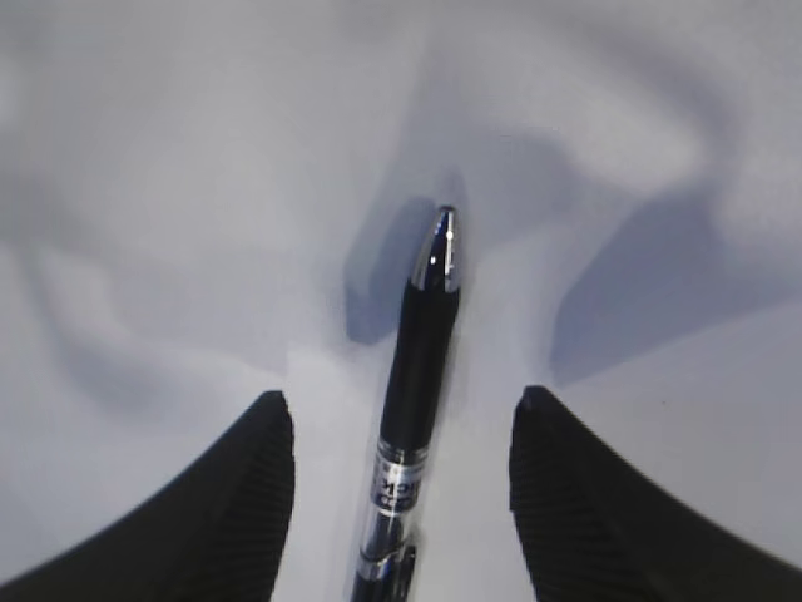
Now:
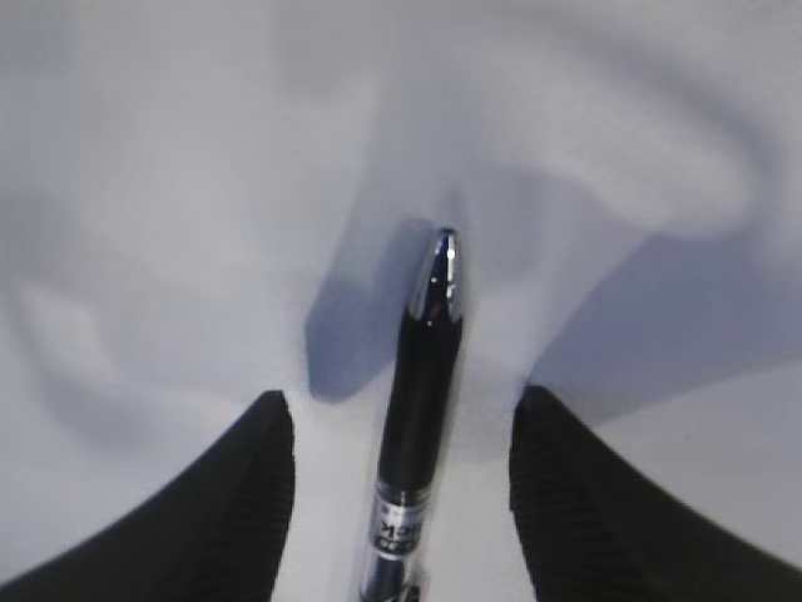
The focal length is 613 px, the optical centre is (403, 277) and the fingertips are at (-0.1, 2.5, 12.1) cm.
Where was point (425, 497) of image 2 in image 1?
[423, 457]
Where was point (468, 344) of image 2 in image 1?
[464, 316]
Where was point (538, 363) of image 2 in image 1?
[539, 326]
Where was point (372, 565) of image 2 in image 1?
[373, 521]
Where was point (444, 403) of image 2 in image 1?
[441, 369]
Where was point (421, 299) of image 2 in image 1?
[422, 274]
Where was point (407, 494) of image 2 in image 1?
[406, 453]
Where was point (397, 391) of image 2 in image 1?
[398, 358]
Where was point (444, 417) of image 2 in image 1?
[441, 381]
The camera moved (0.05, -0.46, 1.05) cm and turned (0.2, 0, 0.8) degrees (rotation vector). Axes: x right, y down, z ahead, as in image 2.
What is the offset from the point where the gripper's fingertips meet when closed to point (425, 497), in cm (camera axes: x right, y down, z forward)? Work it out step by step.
In image 1: (423, 457)
Lens distortion: small
Corrected for the turn = (423, 457) rotated by (-0.2, 0, -0.8) degrees = (426, 459)
Disparity in y = 459 − 497 = -38 px
Pixels from centre = 459 − 277 = 182 px
Depth = (focal length × move down − pixels from centre × move ahead) / disparity = (613 × (-0.46) − 182 × 1.05) / (-38) = (-281.98 − 191.1) / (-38) = -473.08 / (-38) = 12.4 cm
Right of the camera = (x − centre x) × depth / focal length = (425 − 403) × 12.4 / 613 = 0.4 cm
Down from the camera = (y − centre y) × depth / focal length = (497 − 277) × 12.4 / 613 = 4.5 cm
Offset = (right, down, depth) − fingertips = (0.4, 4.5, 12.4) − (-0.1, 2.5, 12.1) = (0.5, 2.0, 0.3) cm
Is that point where the fingertips would close? no
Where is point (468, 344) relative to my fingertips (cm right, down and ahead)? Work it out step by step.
In image 1: (464, 316)
Lens distortion: small
Corrected for the turn = (464, 316) rotated by (-0.2, 0, -0.8) degrees = (465, 317)
Disparity in y = 317 − 344 = -27 px
Pixels from centre = 317 − 277 = 40 px
Depth = (focal length × move down − pixels from centre × move ahead) / disparity = (613 × (-0.46) − 40 × 1.05) / (-27) = (-281.98 − 42) / (-27) = -323.98 / (-27) = 12.0 cm
Right of the camera = (x − centre x) × depth / focal length = (468 − 403) × 12.0 / 613 = 1.3 cm
Down from the camera = (y − centre y) × depth / focal length = (344 − 277) × 12.0 / 613 = 1.3 cm
Offset = (right, down, depth) − fingertips = (1.3, 1.3, 12.0) − (-0.1, 2.5, 12.1) = (1.4, -1.2, -0.1) cm
Is that point where the fingertips would close? maybe
